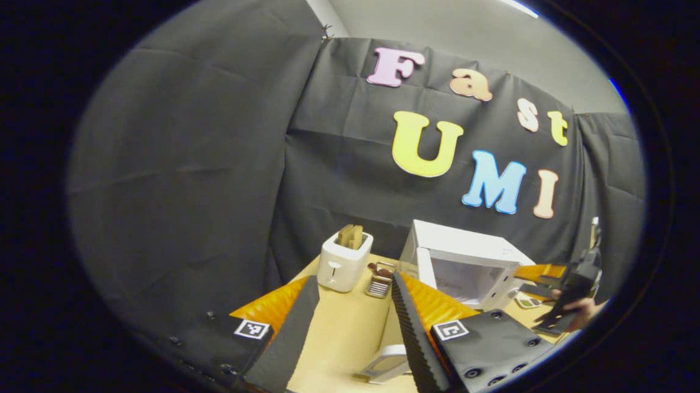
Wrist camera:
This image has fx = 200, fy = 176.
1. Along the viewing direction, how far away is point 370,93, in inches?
Approximately 33.8 in.
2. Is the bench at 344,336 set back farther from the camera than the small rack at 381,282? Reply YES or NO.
NO.
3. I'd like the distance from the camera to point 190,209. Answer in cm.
48.3 cm from the camera.
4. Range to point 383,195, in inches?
Point 383,195 sits about 35.2 in away.
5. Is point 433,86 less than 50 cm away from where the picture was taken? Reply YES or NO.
NO.
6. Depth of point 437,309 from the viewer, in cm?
It's roughly 8.4 cm from the lens.
